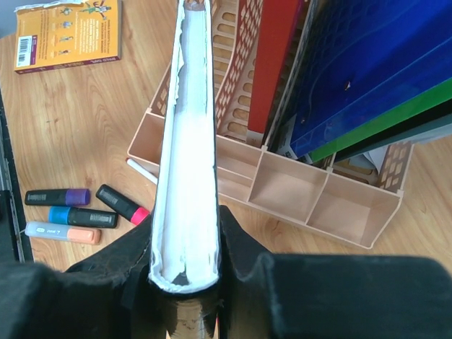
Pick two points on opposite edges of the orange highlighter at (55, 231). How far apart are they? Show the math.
Actual size ≈ 11.9 cm
Edge pixels: (26, 228), (101, 237)
Size in pixels = √((101 - 26)² + (237 - 228)²) = 76 px
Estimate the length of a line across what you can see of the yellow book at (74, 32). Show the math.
Actual size ≈ 19.6 cm
Edge pixels: (17, 40), (120, 26)
Size in pixels = √((120 - 17)² + (40 - 26)²) = 104 px
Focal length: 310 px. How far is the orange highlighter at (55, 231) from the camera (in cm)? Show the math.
Distance = focal length · actual size / size in pixels = 310 · 11.9 / 76 = 48.5 cm
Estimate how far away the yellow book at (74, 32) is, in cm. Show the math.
Distance = focal length · actual size / size in pixels = 310 · 19.6 / 104 = 58.4 cm
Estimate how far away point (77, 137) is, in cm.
51.5
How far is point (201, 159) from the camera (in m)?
0.096
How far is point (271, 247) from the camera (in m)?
0.434
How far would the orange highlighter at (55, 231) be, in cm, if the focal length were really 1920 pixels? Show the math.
Distance = focal length · actual size / size in pixels = 1920 · 11.9 / 76 = 300.6 cm
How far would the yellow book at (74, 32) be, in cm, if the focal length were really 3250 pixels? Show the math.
Distance = focal length · actual size / size in pixels = 3250 · 19.6 / 104 = 612.5 cm
